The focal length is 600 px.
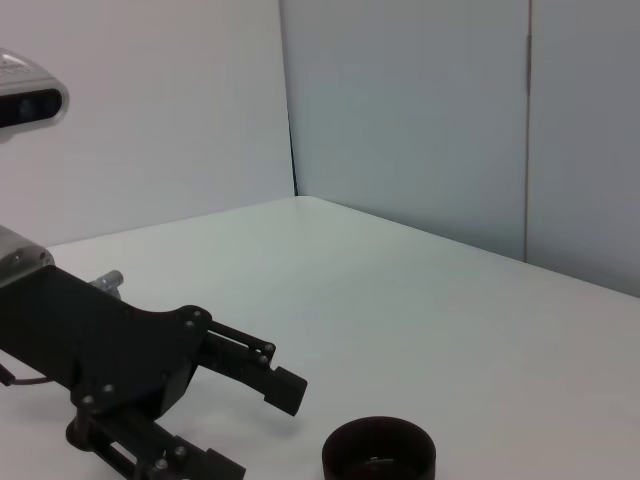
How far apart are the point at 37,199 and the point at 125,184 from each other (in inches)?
3.88

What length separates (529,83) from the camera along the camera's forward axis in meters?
0.539

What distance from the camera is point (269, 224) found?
74.4 cm

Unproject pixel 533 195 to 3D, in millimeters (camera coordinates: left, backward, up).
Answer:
(-192, -565, 43)

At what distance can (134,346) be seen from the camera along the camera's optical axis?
27.8 cm

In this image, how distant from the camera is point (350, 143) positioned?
76.0cm

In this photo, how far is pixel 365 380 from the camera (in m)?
0.386

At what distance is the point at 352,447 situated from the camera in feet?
0.999

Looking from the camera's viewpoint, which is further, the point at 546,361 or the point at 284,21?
the point at 284,21

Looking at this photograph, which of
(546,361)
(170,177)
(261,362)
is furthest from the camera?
(170,177)

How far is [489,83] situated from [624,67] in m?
0.130

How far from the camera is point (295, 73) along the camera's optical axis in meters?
0.813

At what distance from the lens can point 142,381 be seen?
0.860 ft

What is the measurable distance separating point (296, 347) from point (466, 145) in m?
0.298

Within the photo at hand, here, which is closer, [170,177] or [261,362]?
[261,362]

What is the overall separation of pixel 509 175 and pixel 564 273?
0.343ft

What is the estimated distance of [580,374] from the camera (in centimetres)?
37.7

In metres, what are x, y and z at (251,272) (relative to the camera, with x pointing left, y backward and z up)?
(0.073, -0.589, -0.030)

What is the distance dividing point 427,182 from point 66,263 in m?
0.401

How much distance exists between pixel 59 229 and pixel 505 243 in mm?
504

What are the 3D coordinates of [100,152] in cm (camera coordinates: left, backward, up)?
(26.7, -71.9, 10.5)

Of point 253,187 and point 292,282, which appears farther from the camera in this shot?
point 253,187

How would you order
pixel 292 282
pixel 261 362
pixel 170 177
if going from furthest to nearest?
pixel 170 177
pixel 292 282
pixel 261 362
